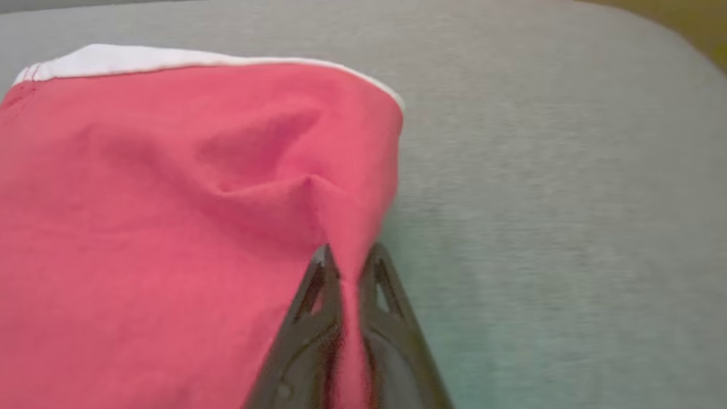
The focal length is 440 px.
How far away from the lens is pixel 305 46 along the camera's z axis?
256mm

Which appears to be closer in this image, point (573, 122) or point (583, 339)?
point (583, 339)

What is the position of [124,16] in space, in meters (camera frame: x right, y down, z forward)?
(-0.147, -0.116, 0.267)

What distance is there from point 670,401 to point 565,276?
52 millimetres

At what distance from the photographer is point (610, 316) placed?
6.48 inches

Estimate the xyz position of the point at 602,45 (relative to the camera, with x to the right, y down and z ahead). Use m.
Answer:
(0.144, -0.096, 0.274)

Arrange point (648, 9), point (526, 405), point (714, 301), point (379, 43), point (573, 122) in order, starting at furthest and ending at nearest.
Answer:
point (648, 9) → point (379, 43) → point (573, 122) → point (714, 301) → point (526, 405)

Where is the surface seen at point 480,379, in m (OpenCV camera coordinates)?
(0.039, 0.059, 0.148)

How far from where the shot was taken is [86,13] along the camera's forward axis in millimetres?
268

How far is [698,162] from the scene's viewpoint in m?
0.217

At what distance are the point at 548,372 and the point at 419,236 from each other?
0.066m

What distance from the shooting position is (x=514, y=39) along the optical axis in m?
0.268

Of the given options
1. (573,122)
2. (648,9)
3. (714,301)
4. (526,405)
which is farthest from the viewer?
(648,9)

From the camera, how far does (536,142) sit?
21.3 cm

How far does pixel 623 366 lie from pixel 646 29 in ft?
0.795

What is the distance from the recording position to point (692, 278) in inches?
6.94

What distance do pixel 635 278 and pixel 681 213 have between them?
46 millimetres

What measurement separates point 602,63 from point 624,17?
0.234ft

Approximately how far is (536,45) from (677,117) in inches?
3.32

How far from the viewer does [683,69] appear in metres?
0.271

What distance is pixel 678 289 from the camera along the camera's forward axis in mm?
173

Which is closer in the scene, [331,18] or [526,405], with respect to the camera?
[526,405]

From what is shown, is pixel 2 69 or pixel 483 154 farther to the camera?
pixel 2 69
